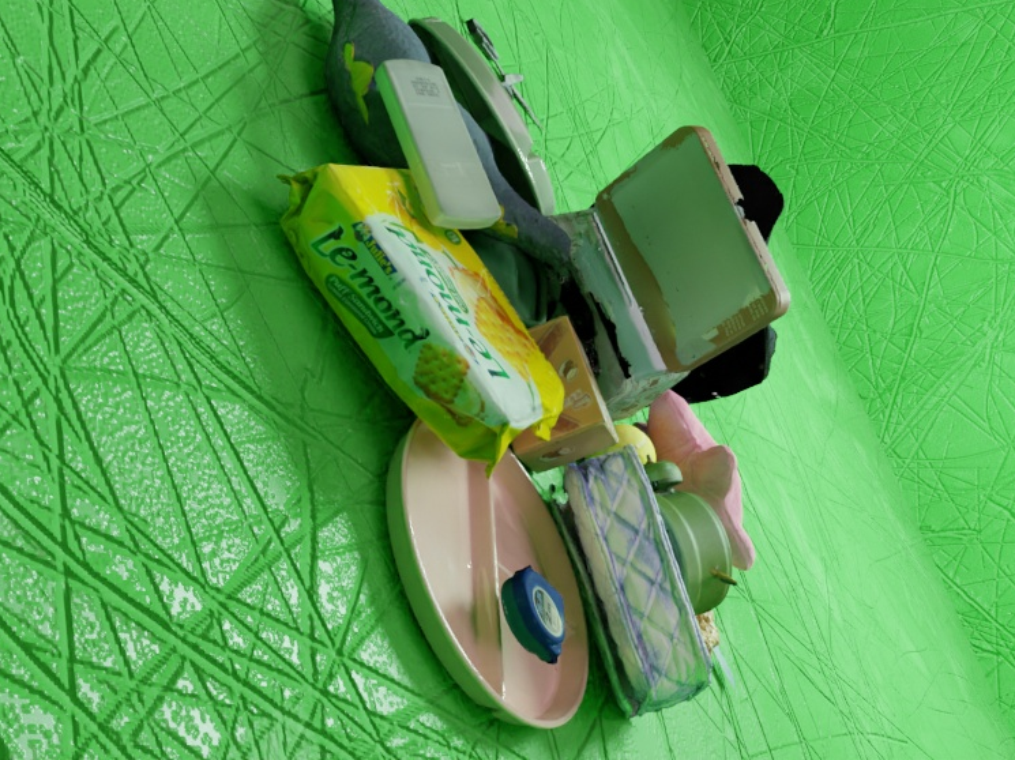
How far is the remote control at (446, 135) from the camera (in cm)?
94.3
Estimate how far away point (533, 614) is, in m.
0.816
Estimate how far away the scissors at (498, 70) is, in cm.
153.2
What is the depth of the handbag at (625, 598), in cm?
97.2
